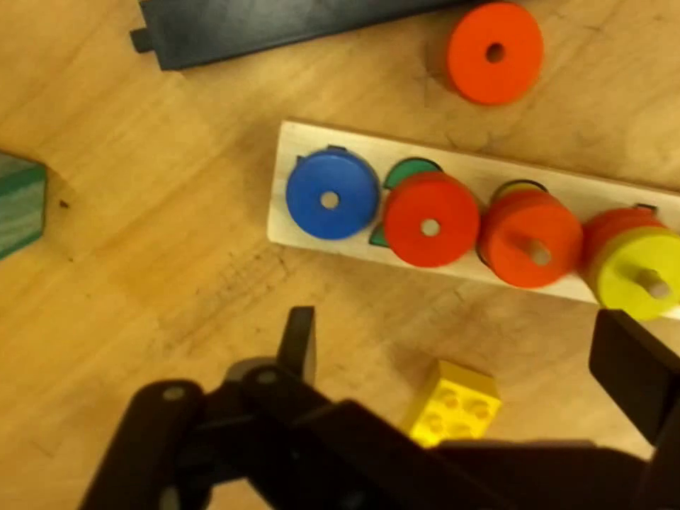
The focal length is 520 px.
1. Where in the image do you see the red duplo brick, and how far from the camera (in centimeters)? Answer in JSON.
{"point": null, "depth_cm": null}
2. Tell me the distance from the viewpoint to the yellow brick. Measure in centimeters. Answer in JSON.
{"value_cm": 25.1}
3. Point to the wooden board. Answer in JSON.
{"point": [576, 193]}
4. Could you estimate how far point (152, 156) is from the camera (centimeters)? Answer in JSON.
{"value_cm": 23.2}
